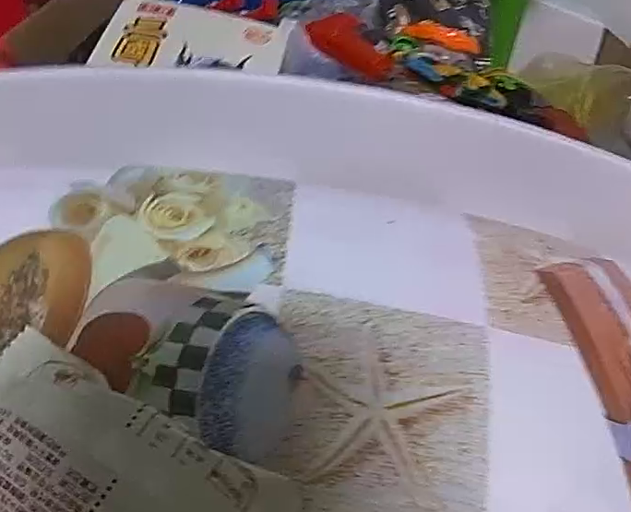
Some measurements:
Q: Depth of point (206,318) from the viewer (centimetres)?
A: 15 cm
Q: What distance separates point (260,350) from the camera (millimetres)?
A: 145 mm
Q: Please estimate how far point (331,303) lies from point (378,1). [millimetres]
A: 339 mm
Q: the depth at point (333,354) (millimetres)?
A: 147 mm
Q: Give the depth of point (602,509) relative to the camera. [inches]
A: 5 in
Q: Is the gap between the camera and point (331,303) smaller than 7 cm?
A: no
